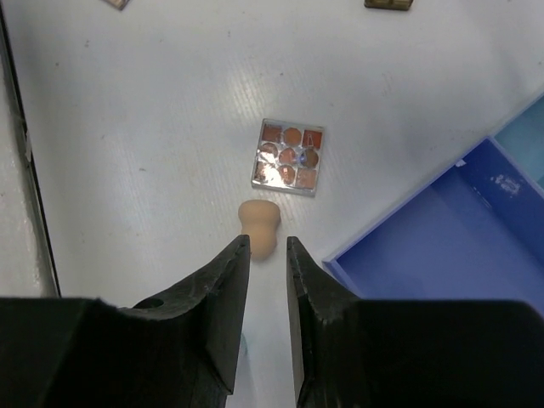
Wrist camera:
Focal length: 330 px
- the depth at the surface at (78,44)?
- 37.4 cm
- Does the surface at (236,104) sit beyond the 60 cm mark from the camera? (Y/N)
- N
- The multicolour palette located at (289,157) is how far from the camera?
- 34.2 cm
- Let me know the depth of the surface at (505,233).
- 32.3 cm
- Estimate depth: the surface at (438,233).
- 32.6 cm
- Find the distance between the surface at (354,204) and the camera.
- 33.6 cm
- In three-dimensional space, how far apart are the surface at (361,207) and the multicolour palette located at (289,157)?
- 8.9 cm
